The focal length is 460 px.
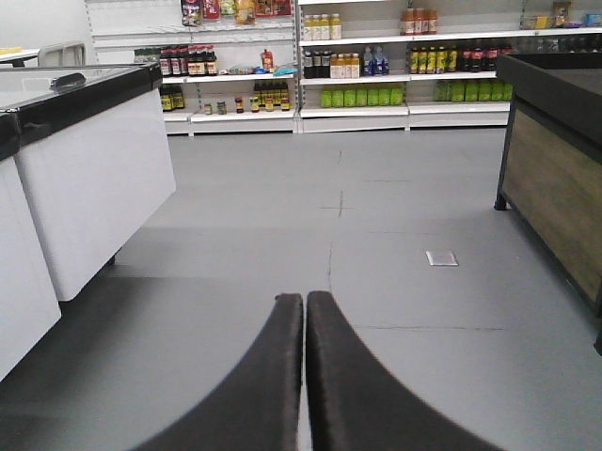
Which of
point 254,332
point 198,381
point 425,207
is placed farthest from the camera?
point 425,207

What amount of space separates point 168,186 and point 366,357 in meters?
1.89

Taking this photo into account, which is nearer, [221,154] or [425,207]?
[425,207]

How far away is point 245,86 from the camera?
4212 mm

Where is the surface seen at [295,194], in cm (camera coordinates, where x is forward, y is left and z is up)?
(271.1, 2.2, 9.2)

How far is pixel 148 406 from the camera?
1.32 meters

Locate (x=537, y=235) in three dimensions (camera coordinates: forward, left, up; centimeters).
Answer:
(189.9, -96.4, -10.0)

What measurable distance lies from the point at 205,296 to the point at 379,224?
37.58 inches

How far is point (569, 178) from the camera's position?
5.241 feet

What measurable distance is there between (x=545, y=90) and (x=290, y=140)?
237.4cm

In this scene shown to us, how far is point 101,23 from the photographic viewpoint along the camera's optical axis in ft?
13.67

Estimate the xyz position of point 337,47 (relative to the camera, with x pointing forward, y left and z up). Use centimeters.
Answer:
(394.8, -31.8, 138.4)

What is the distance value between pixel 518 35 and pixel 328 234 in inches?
98.62

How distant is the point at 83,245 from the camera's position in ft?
4.28

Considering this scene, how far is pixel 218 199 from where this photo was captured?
2709mm

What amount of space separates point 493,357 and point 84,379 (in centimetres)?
125.1

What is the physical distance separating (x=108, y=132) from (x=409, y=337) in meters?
1.16

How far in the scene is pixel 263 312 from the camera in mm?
1697

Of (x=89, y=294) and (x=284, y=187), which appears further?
(x=284, y=187)

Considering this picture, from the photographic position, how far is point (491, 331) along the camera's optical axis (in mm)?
1548

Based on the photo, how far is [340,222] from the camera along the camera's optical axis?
2360 millimetres

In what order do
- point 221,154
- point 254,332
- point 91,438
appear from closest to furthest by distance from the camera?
1. point 91,438
2. point 254,332
3. point 221,154

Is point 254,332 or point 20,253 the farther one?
point 254,332
